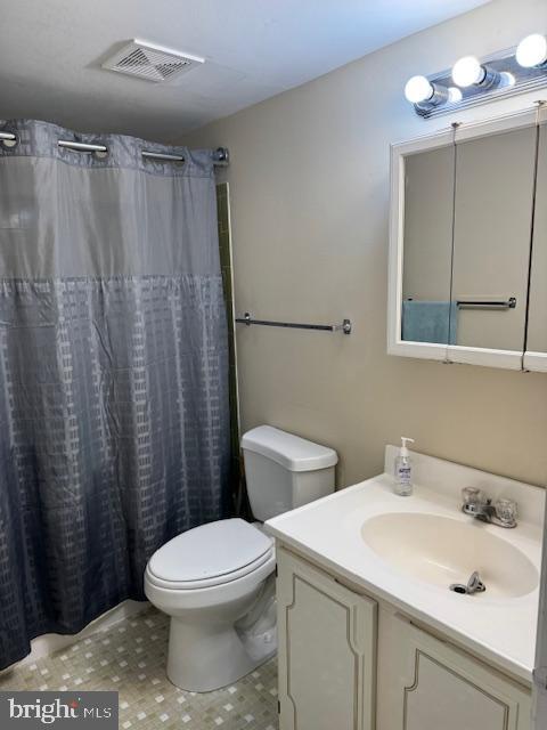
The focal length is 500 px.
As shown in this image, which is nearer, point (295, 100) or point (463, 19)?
point (463, 19)

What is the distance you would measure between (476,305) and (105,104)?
166 centimetres

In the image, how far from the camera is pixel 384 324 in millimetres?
1731

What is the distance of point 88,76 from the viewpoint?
69.6 inches

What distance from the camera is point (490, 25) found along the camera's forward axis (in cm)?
135

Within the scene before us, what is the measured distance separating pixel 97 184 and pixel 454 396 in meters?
1.55

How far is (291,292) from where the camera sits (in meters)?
2.08

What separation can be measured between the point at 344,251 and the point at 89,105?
47.8 inches

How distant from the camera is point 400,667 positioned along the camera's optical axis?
1.16 m

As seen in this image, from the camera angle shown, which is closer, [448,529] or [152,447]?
[448,529]

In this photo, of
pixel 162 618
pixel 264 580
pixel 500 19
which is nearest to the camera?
pixel 500 19

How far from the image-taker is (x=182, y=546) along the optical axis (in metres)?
1.90

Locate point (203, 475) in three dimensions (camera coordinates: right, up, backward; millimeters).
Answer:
(-331, -519, -2379)

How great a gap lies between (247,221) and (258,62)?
67cm

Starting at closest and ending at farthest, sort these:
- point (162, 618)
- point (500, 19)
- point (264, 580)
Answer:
point (500, 19) → point (264, 580) → point (162, 618)

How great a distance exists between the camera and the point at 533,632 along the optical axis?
3.23ft

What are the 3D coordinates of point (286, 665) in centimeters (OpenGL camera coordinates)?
(4, -89, -149)

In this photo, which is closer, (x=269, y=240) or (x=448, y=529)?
(x=448, y=529)

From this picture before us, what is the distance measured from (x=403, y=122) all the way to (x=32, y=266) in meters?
1.38

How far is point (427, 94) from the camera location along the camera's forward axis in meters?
1.42

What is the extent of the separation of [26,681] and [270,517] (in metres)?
1.11

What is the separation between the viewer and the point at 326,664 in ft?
4.42

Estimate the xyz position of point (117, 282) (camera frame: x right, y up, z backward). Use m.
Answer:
(-0.63, 0.34, -2.04)
